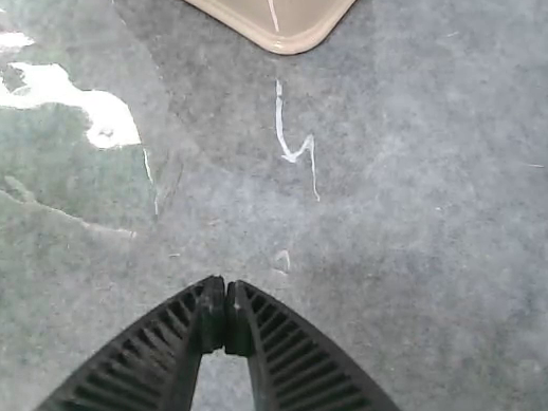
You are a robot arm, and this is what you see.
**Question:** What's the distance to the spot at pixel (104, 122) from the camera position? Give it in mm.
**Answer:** The camera is 204 mm from the spot at pixel (104, 122).

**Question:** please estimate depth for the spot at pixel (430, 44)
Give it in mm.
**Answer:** Roughly 199 mm from the viewpoint.

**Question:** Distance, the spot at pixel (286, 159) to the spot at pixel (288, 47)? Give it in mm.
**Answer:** They're about 49 mm apart.

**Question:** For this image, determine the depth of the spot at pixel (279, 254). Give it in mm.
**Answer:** Roughly 177 mm.

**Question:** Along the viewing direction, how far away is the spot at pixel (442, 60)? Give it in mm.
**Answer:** I'd estimate 196 mm.

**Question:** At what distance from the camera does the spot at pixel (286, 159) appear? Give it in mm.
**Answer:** 190 mm from the camera.

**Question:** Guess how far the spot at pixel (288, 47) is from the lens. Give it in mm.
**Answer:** Approximately 202 mm.

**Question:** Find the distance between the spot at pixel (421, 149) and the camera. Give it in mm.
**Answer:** Maybe 185 mm.

